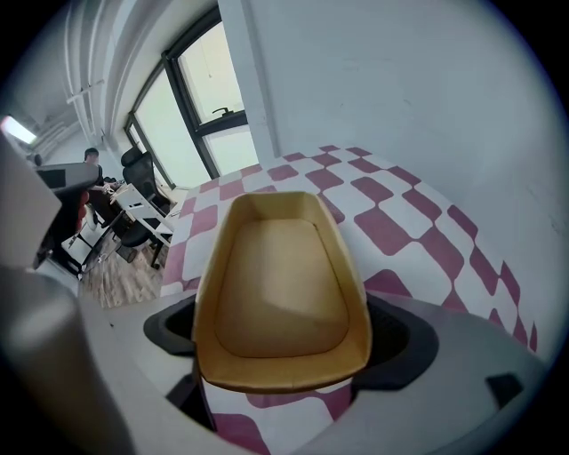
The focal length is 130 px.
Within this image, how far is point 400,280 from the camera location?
12.5 cm

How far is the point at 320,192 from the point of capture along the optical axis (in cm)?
26.0

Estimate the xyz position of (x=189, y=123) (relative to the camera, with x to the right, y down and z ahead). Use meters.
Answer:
(-0.851, -0.928, 0.893)

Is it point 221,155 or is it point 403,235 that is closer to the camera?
point 403,235

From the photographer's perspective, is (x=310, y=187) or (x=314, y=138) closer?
(x=310, y=187)

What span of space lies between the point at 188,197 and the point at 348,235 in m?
0.42

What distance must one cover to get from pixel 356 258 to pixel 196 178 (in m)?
2.10

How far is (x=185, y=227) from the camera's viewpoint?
0.26 metres

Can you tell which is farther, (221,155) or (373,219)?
(221,155)

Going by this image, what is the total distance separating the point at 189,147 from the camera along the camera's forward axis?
1231 mm

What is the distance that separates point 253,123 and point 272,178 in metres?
0.40

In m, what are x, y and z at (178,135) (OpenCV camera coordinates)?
(-1.222, -1.041, 1.143)

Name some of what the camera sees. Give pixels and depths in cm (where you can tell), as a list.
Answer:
- red-and-white checked cloth (399, 212): 19.2 cm
- shallow tan container (284, 283)

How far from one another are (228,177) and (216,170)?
1.17 m

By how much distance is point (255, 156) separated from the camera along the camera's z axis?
3.392 ft

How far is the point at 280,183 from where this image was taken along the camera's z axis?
1.008 ft

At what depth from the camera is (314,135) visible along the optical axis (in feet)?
1.63

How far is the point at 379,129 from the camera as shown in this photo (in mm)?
364
